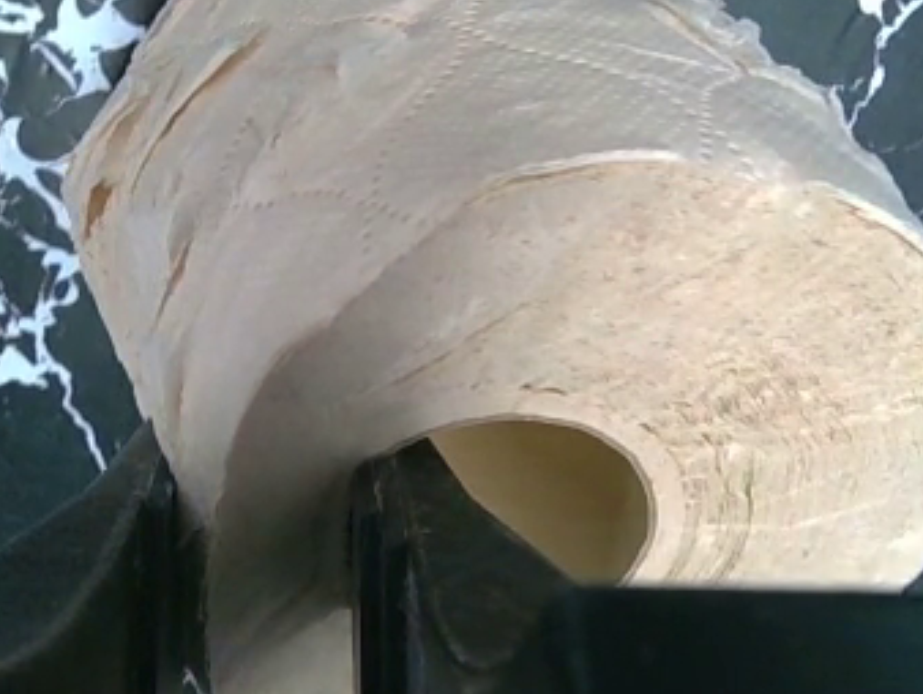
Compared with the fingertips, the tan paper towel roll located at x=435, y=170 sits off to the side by 17 mm to the right.
